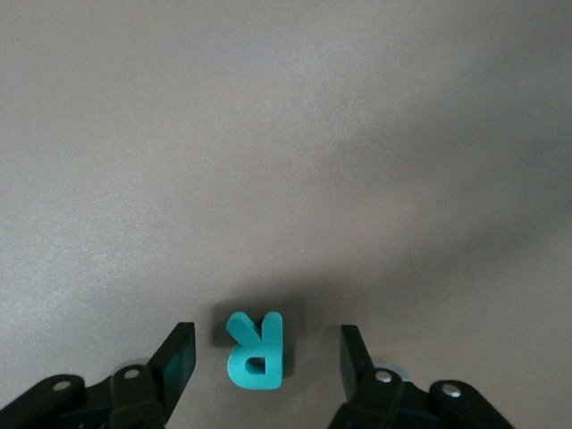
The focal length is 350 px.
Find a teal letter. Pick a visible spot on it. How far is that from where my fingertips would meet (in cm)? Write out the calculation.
Where the fingertips would meet: at (267, 349), depth ≈ 16.4 cm
Teal letter: at (264, 346), depth ≈ 15.6 cm
Forward = object depth - fingertip depth = 15.6 - 16.4 = -0.8 cm
Right of the fingertips ≈ 0.0 cm
Down from the fingertips ≈ -0.5 cm
Total distance = sqrt(forward^2 + right^2 + down^2) = sqrt((-0.8)^2 + 0.0^2 + (-0.5)^2) = 0.9 cm
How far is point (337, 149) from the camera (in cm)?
15.8
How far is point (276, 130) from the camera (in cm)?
15.8
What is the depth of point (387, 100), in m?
0.157
